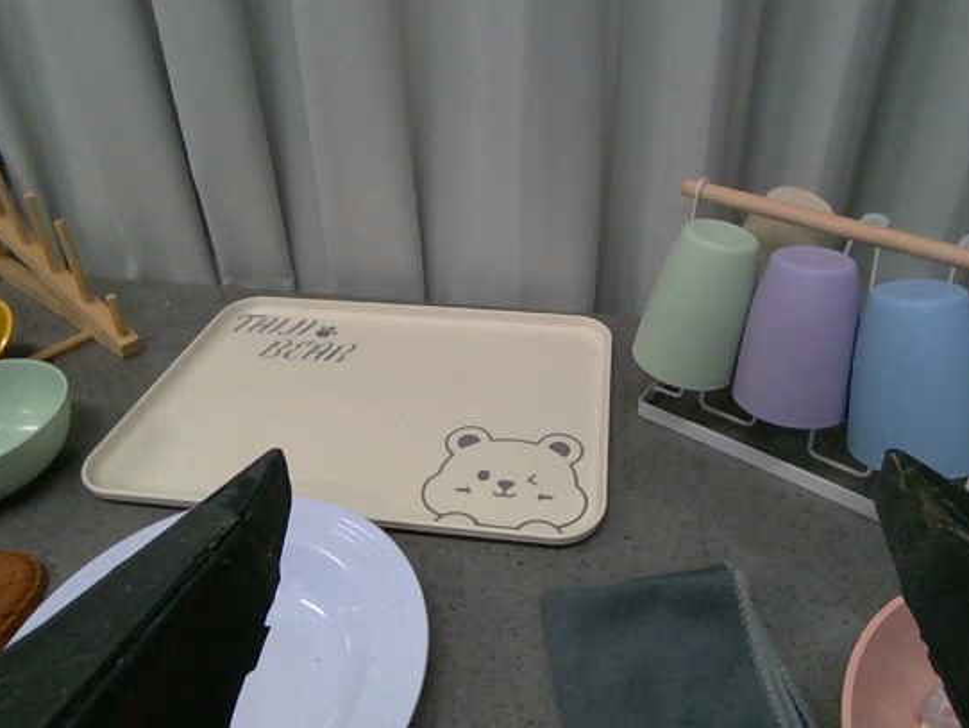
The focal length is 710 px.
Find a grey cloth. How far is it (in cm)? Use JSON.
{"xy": [664, 650], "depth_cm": 38.9}
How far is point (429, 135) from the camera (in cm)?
65.8
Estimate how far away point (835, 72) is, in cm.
59.1
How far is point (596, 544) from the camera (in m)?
0.465
